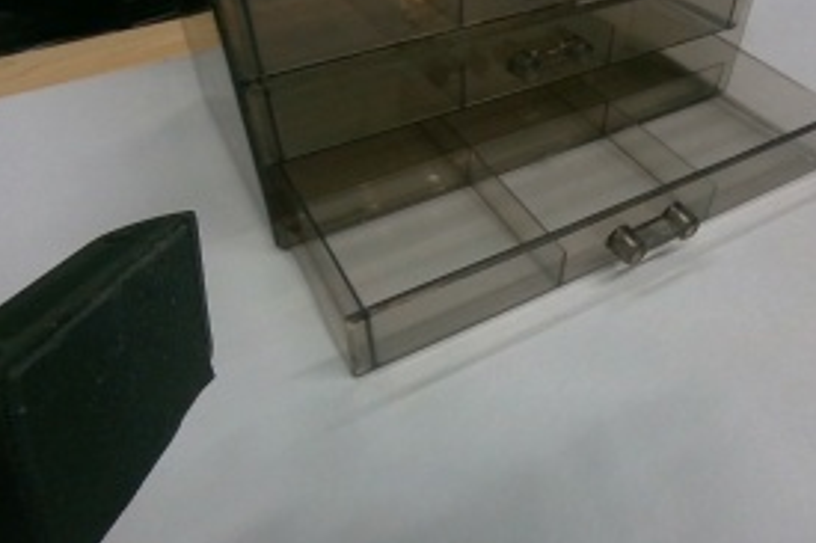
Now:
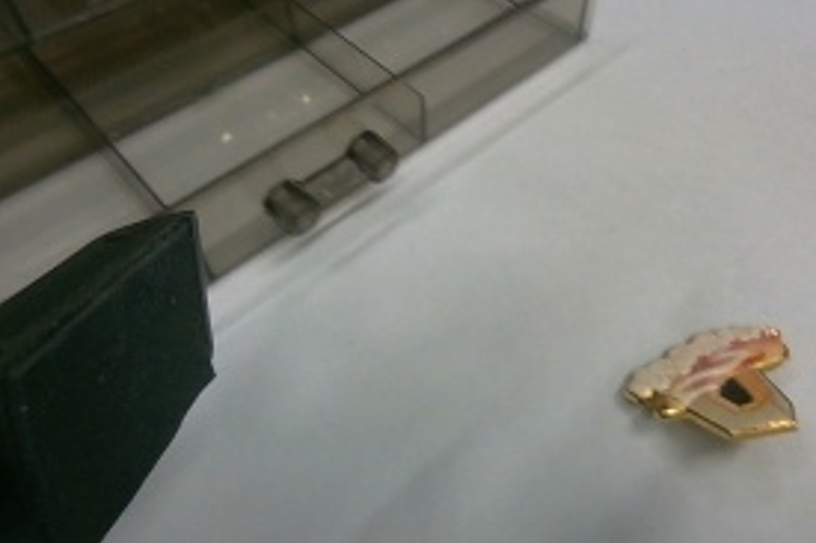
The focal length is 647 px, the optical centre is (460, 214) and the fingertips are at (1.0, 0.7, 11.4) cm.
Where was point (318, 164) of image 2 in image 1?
[645, 219]
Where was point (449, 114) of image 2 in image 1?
[726, 201]
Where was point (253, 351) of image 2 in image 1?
[588, 337]
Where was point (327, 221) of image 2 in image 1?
[635, 261]
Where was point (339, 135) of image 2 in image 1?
[662, 202]
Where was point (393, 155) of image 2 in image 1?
[695, 223]
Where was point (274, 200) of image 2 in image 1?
[614, 237]
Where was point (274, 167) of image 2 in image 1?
[619, 215]
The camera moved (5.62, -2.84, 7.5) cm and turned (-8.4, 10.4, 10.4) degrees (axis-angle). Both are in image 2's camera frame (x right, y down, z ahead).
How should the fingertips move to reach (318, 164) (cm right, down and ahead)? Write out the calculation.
Match in image 1: (645, 219)
Lens distortion: small
Corrected for the turn = (645, 219) rotated by (8.4, -10.4, -10.4) degrees = (514, 103)
Disparity in x = 514 - 318 = 196 px
Pixels from centre = 514 - 460 = 54 px
Depth = (focal length · move right - pixels from centre · move ahead) / disparity = (647 · 5.62 - 54 · 7.5) / 196 = (3636.14 - 405) / 196 = 3231.14 / 196 = 16.5 cm
Right of the camera = (x - centre x) · depth / focal length = (318 - 460) · 16.5 / 647 = -3.6 cm
Down from the camera = (y - centre y) · depth / focal length = (164 - 214) · 16.5 / 647 = -1.3 cm
From the fingertips = (right, down, depth) - fingertips = (-3.6, -1.3, 16.5) - (1.0, 0.7, 11.4) = (-4.6, -2.0, 5.1) cm
Is that point where the fingertips would close? no
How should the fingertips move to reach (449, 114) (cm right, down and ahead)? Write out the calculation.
Match in image 1: (726, 201)
Lens distortion: small
Corrected for the turn = (726, 201) rotated by (8.4, -10.4, -10.4) degrees = (586, 73)
Disparity in x = 586 - 449 = 137 px
Pixels from centre = 586 - 460 = 126 px
Depth = (focal length · move right - pixels from centre · move ahead) / disparity = (647 · 5.62 - 126 · 7.5) / 137 = (3636.14 - 945) / 137 = 2691.14 / 137 = 19.6 cm
Right of the camera = (x - centre x) · depth / focal length = (449 - 460) · 19.6 / 647 = -0.3 cm
Down from the camera = (y - centre y) · depth / focal length = (114 - 214) · 19.6 / 647 = -3.0 cm
From the fingertips = (right, down, depth) - fingertips = (-0.3, -3.0, 19.6) - (1.0, 0.7, 11.4) = (-1.3, -3.7, 8.2) cm
Is that point where the fingertips would close? no
